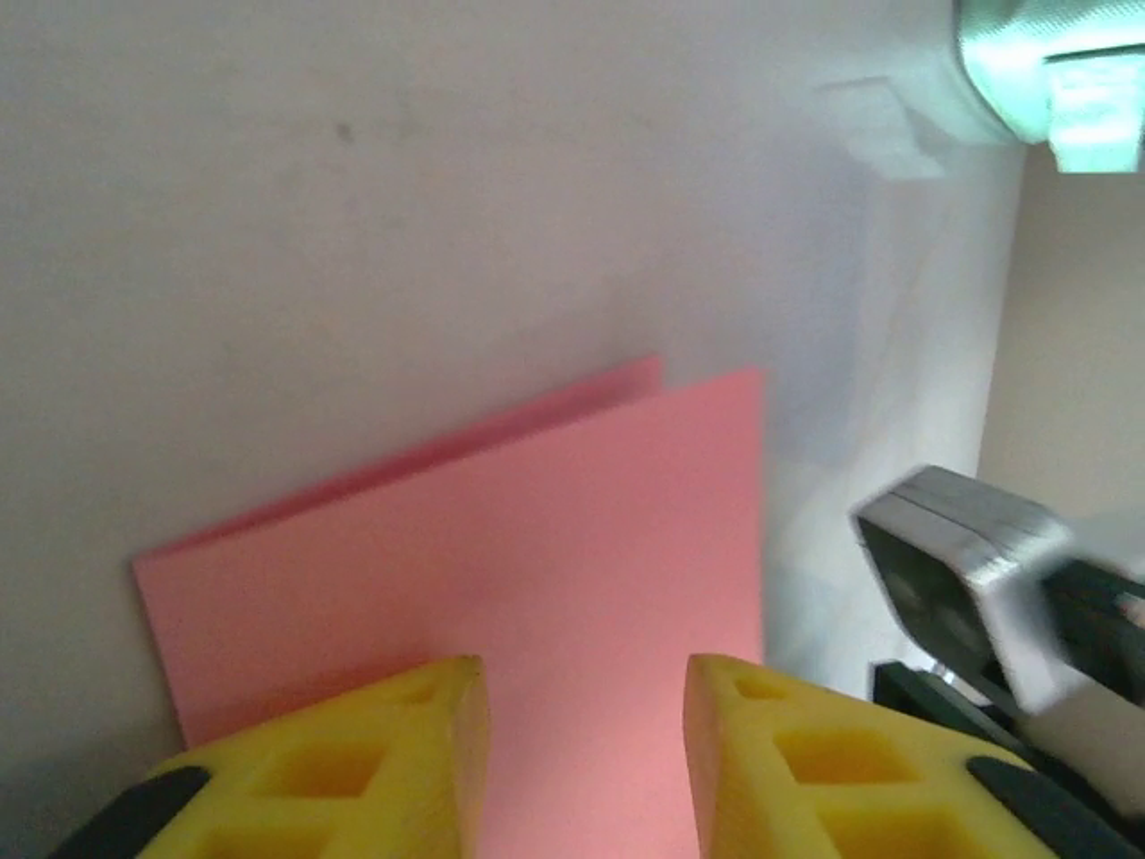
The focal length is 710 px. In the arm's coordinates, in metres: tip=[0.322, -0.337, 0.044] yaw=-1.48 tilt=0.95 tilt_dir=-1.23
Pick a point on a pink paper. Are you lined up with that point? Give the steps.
Pink paper: pixel (582, 553)
Where the gripper would land if lowered straight down: (451, 631)
Gap right in the image ≈ 0.031 m
Gap up in the image ≈ 0.002 m
Image right, in the arm's axes = (cos(yaw), sin(yaw)) = (cos(-1.48), sin(-1.48)) = (0.091, -0.996)
Image up, in the arm's axes = (-sin(yaw), cos(yaw)) = (0.996, 0.091)
Move = gap right * image right + gap up * image up = 0.031 * (0.091, -0.996) + 0.002 * (0.996, 0.091) = (0.005, -0.031) m
New position = tip + move = (0.322, -0.337) + (0.005, -0.031) = (0.327, -0.368) m
Distance to move = sqrt(0.005^2 + (-0.031)^2) = 0.031 m
Lined up (within 0.02 m)? 0.031 >= 0.02, so no
